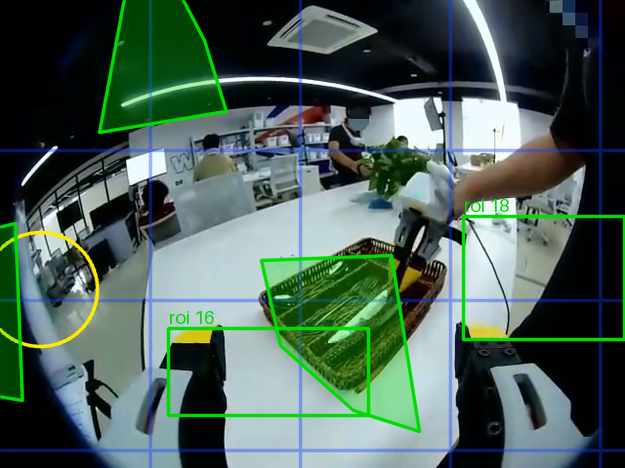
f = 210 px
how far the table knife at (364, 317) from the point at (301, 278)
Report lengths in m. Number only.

0.191

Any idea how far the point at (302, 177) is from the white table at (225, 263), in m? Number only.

2.618

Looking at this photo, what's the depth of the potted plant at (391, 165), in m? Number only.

0.797

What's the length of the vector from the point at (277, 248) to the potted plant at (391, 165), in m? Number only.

0.560

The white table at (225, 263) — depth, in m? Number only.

0.606

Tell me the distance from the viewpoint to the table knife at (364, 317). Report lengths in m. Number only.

0.323

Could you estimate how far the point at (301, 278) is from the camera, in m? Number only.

0.463

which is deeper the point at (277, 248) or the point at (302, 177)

point at (302, 177)

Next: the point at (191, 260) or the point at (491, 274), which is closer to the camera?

point at (491, 274)

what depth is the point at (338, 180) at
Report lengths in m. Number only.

1.817

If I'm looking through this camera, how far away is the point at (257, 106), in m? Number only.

3.932

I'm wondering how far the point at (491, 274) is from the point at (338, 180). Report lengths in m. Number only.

1.569

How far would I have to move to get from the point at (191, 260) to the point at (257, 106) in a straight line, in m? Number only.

4.833

